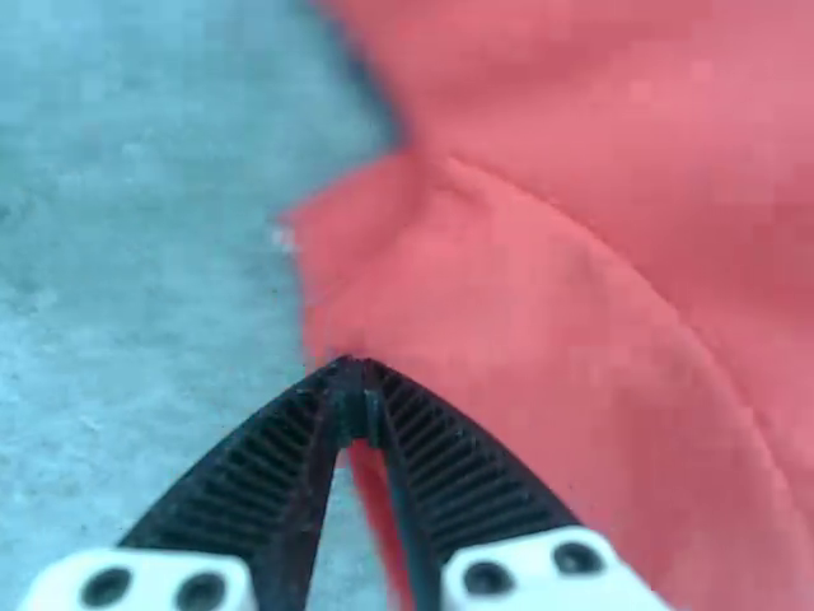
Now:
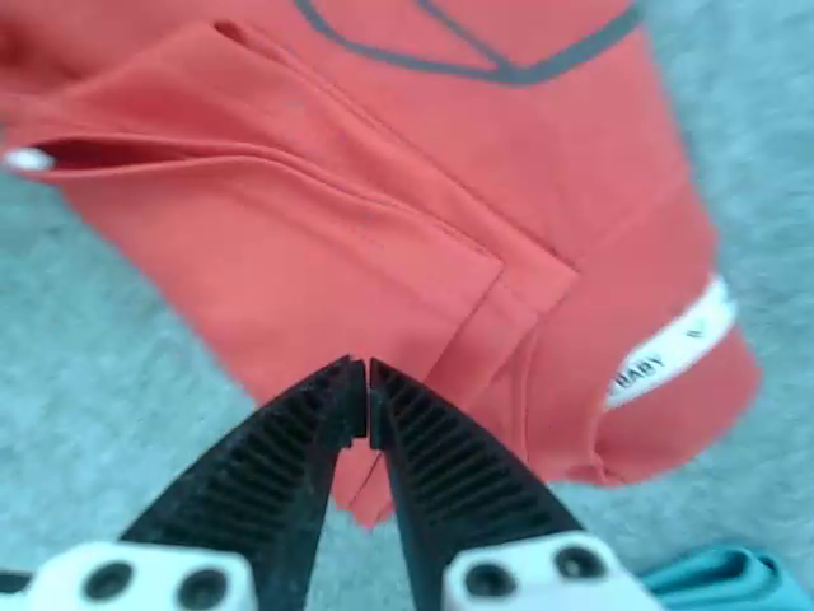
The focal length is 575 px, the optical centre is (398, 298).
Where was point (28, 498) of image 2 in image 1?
hidden
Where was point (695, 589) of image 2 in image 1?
out of view
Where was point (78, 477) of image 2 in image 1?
[328, 559]
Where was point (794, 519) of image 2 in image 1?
out of view
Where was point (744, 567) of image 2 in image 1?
out of view
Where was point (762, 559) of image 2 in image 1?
out of view
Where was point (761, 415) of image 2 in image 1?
out of view
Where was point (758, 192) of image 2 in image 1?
out of view
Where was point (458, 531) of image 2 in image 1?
on the gripper
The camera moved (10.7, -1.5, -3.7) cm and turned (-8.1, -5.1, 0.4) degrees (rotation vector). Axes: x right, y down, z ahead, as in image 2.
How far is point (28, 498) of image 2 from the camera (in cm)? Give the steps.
Same point in image 1: hidden, so can't triangulate
Depth: about 20.7 cm
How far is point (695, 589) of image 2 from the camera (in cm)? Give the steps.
Same point in image 1: out of view, so can't triangulate
Depth: about 20.1 cm
